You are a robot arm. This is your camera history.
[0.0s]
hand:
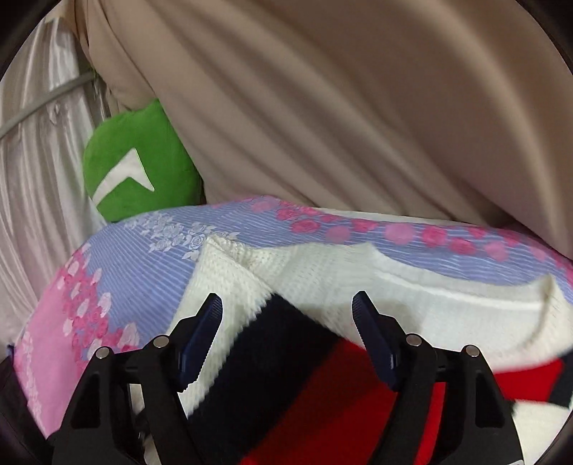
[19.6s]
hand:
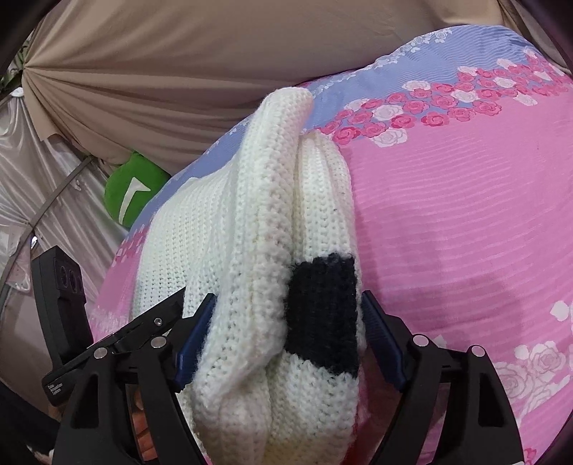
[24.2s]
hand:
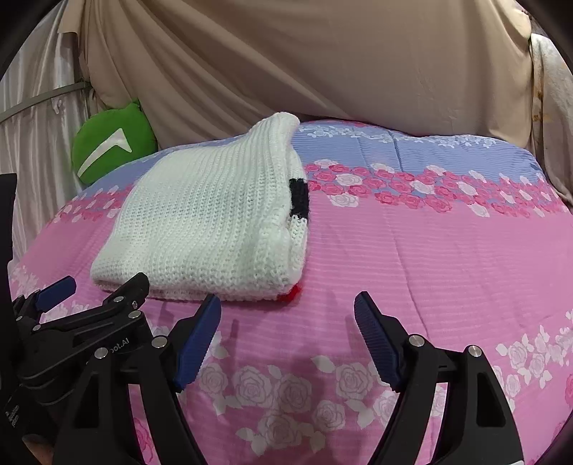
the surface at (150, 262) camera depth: 16 centimeters
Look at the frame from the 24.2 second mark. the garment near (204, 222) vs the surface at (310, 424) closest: the surface at (310, 424)
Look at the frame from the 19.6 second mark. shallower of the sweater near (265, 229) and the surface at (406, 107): the sweater near (265, 229)
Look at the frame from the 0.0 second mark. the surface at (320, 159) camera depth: 24 centimeters
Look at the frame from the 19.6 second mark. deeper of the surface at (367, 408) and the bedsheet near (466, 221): the bedsheet near (466, 221)
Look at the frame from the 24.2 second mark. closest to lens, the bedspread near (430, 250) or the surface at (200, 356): the surface at (200, 356)
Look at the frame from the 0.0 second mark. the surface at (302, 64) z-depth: 15 centimeters
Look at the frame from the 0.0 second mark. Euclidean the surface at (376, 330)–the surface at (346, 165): 20 centimeters
